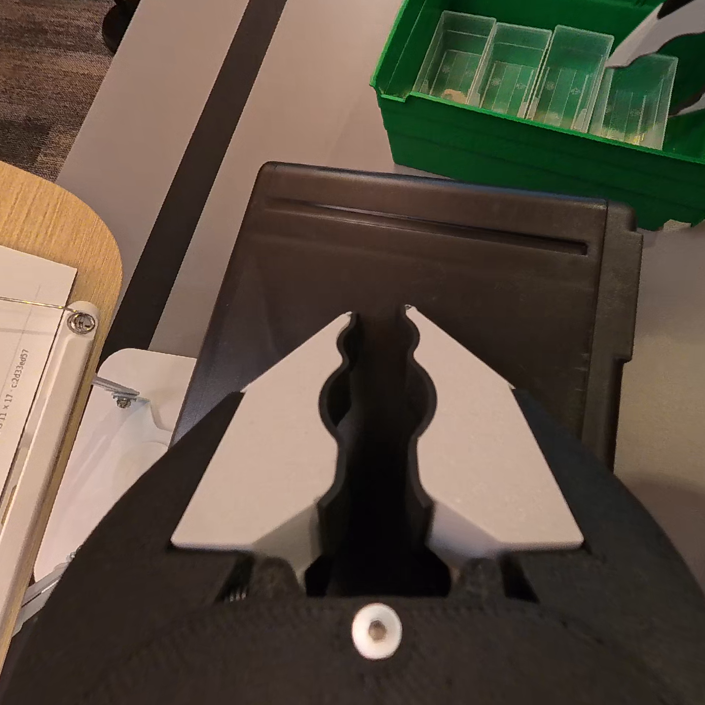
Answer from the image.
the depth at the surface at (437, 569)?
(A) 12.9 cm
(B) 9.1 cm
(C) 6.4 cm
A
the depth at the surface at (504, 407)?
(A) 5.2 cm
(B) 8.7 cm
B
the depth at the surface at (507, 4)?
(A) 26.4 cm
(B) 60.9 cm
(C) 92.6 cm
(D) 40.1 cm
D
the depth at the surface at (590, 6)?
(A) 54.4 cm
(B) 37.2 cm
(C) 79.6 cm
B
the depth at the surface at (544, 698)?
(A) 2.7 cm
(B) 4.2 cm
B
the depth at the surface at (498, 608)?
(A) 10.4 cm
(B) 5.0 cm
B
